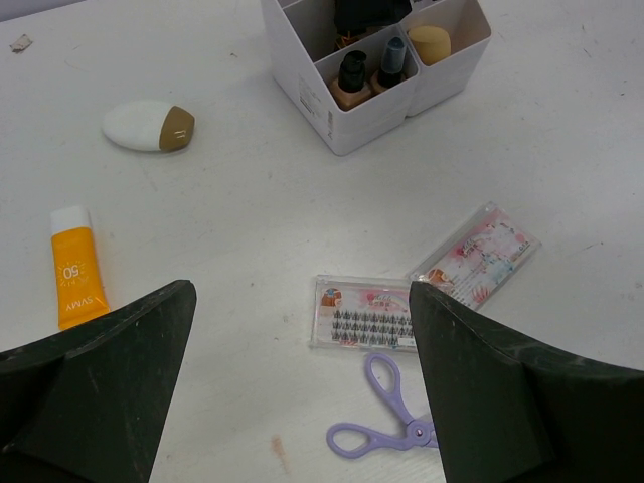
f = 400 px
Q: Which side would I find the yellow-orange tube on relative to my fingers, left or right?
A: left
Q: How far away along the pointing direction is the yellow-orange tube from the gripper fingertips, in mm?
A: 112
